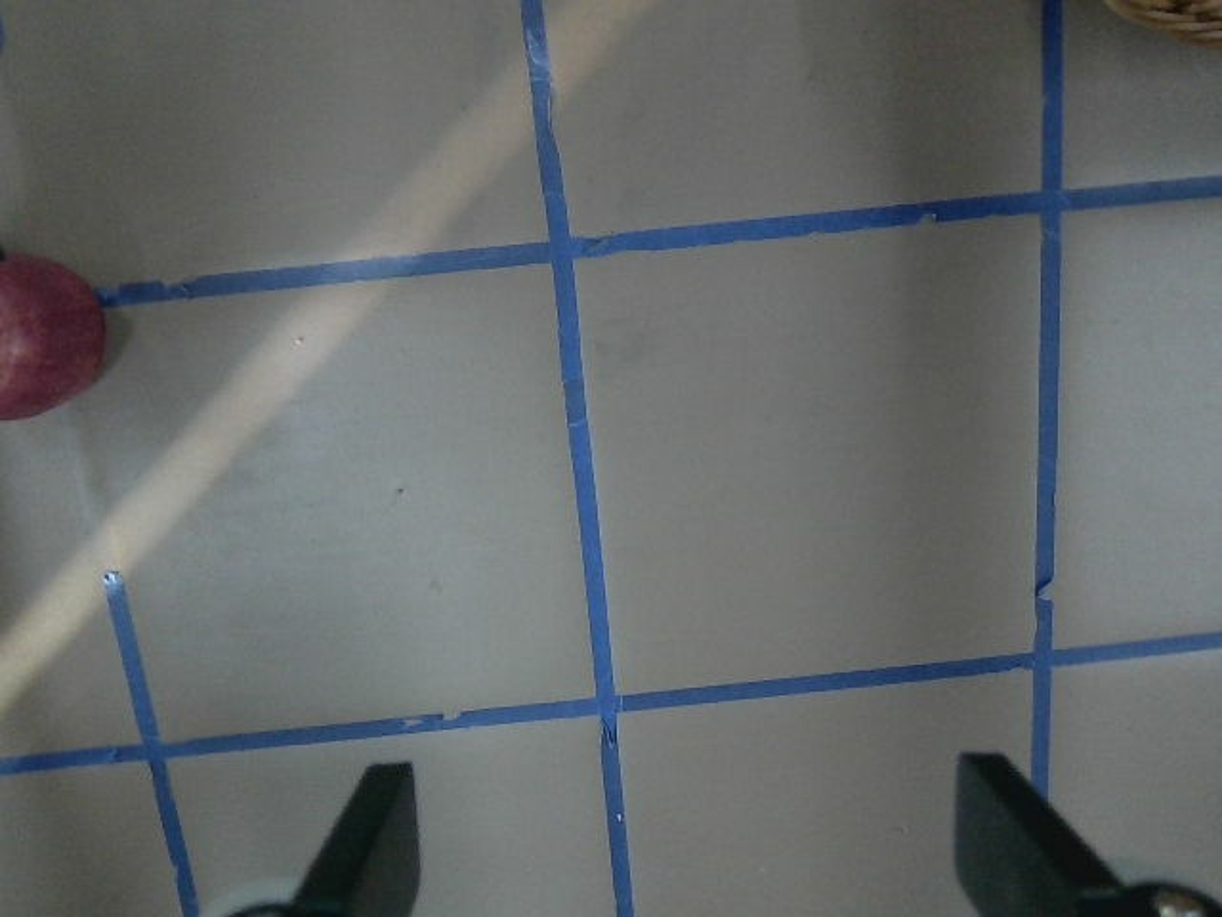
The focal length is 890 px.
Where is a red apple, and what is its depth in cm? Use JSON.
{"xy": [52, 325], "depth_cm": 38.1}
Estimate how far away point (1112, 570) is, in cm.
47.3
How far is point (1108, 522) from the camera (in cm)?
46.7
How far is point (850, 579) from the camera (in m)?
0.470
